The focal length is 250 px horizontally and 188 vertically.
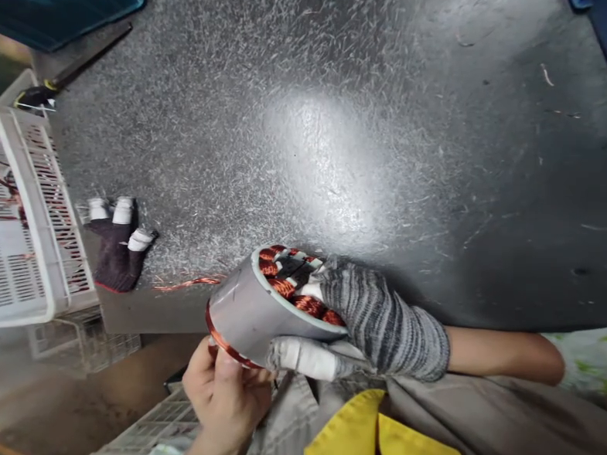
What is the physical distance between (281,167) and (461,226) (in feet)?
0.627

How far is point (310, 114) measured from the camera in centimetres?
26.1

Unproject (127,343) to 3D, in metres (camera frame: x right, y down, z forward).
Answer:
(-1.124, 0.980, 1.460)

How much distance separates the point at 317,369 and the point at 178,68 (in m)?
0.455

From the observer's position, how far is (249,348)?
16.5 centimetres

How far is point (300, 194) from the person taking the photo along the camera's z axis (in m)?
0.273

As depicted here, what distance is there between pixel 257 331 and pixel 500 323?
0.210m

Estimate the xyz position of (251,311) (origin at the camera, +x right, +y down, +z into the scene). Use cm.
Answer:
(-3.6, 7.7, 16.6)

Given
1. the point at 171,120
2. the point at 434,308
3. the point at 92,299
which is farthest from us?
the point at 92,299

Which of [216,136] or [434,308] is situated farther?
[216,136]

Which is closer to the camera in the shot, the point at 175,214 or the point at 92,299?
the point at 175,214

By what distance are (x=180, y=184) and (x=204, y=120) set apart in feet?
0.375

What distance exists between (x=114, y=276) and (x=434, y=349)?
42.1 cm

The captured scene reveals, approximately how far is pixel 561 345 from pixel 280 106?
0.381m

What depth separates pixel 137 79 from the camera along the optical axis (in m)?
0.337

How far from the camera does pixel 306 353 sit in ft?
0.475

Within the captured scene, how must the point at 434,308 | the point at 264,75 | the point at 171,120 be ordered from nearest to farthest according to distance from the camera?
the point at 434,308
the point at 264,75
the point at 171,120

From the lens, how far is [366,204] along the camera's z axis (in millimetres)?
252

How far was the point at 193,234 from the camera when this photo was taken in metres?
0.326

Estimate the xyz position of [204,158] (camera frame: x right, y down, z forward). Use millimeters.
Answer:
(-129, -118, 309)

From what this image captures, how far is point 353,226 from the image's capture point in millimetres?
257

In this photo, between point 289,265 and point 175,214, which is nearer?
point 289,265

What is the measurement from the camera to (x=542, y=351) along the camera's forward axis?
20.3 centimetres
